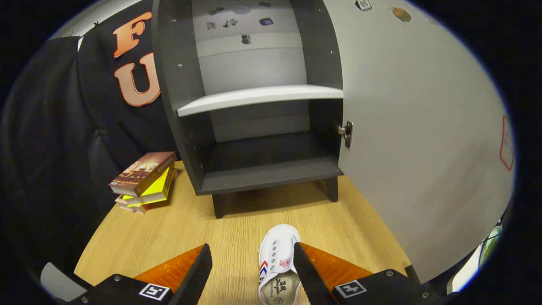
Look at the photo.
Need depth of the spot at (163, 165) from the camera.
Answer: about 55.9 centimeters
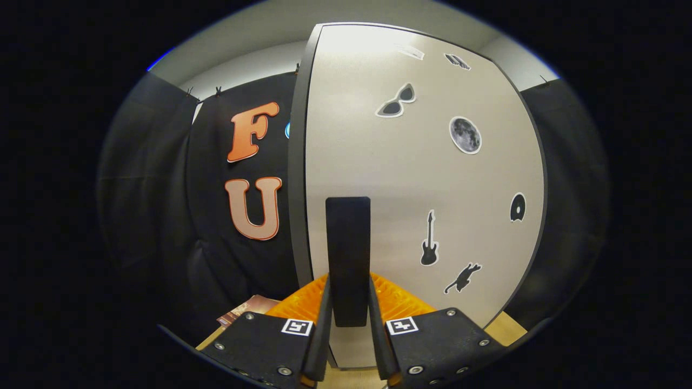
Need depth of the spot at (234, 174) from the camera.
Answer: about 61.8 centimeters
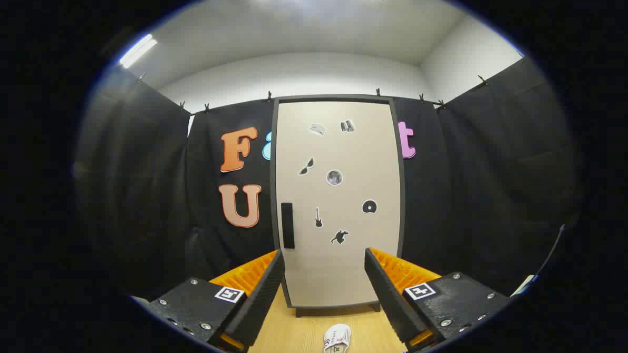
Need depth of the spot at (417, 126) from the camera.
Answer: about 98.0 centimeters
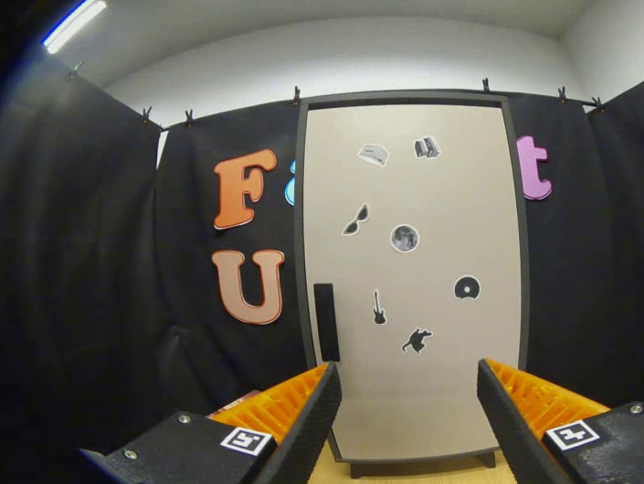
Need depth of the spot at (434, 212) from the camera.
Answer: about 34.9 centimeters
